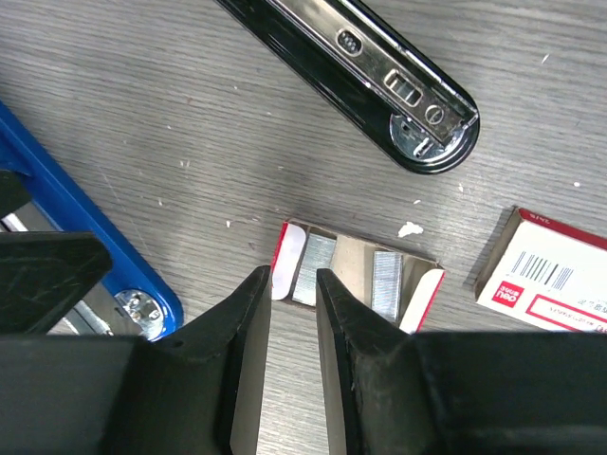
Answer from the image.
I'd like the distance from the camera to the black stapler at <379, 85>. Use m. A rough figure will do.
0.12 meters
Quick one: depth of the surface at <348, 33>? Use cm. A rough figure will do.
12 centimeters
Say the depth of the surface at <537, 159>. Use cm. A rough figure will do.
15 centimeters
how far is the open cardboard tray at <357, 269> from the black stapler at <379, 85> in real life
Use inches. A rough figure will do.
3 inches
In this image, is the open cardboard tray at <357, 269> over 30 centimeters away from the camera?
Nope
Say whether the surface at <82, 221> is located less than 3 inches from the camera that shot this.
Nope
